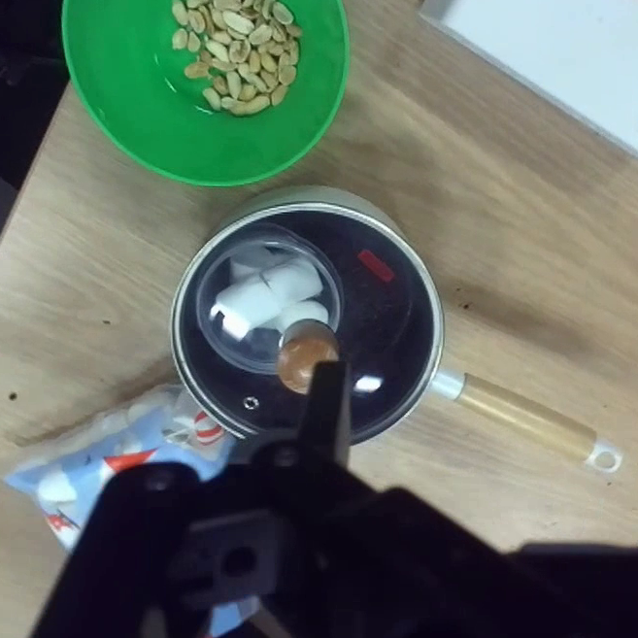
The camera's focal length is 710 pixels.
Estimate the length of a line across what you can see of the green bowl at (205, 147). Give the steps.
Real span ≈ 15.2 cm
Edges: (69, 67), (347, 67)
Span in pixels = 347 - 69 = 278 px
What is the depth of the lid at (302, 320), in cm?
42.2
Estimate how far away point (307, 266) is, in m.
0.443
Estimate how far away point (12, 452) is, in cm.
52.1
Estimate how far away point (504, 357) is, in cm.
55.7
